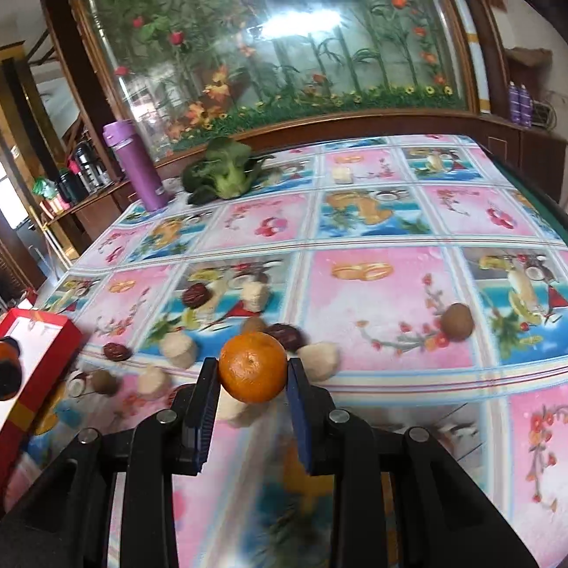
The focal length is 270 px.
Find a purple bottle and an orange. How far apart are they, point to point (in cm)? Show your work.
Purple bottle: at (120, 135), depth ≈ 42.6 cm
Orange: at (251, 359), depth ≈ 11.1 cm
Gap across the image ≈ 44.0 cm
Depth gap = 42.6 - 11.1 = 31.5 cm
Distance = √(gap across the image² + depth gap²) = √(44.0² + 31.5²) = 54.1 cm
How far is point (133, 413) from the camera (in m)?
0.179
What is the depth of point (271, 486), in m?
0.118
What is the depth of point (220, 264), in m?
0.290
